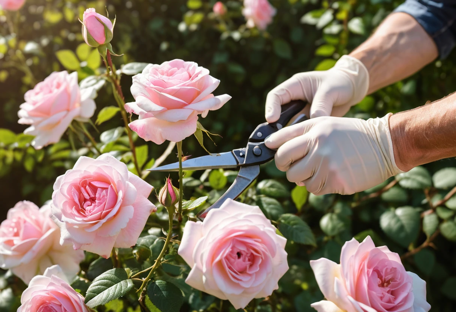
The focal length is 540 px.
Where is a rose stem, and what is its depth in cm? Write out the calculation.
Position in the image: (121, 106)
Edge pixels: (107, 50), (140, 175)
Size in the image = √((140 - 107)² + (175 - 50)²) = 129 px
True size ≈ 14.5 cm
Depth = focal length · true size / size in the image = 540 · 14.5 / 129 = 60.7 cm
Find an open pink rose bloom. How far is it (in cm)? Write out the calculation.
Position in the image: (101, 204)
Edge pixels: (53, 193), (147, 216)
Size in the image = √((147 - 53)² + (216 - 193)²) = 97 px
True size ≈ 8.5 cm
Depth = focal length · true size / size in the image = 540 · 8.5 / 97 = 47.3 cm
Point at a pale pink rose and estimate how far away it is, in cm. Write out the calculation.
Position in the image: (234, 254)
Edge pixels: (184, 230), (282, 276)
Size in the image = √((282 - 184)² + (276 - 230)²) = 108 px
True size ≈ 8.6 cm
Depth = focal length · true size / size in the image = 540 · 8.6 / 108 = 43.0 cm
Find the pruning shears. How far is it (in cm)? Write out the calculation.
Position in the image: (243, 155)
Edge pixels: (196, 215), (306, 103)
Size in the image = √((306 - 196)² + (215 - 103)²) = 157 px
True size ≈ 17.6 cm
Depth = focal length · true size / size in the image = 540 · 17.6 / 157 = 60.5 cm
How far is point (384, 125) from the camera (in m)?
0.62
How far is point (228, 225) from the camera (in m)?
0.42
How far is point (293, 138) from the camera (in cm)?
61.0
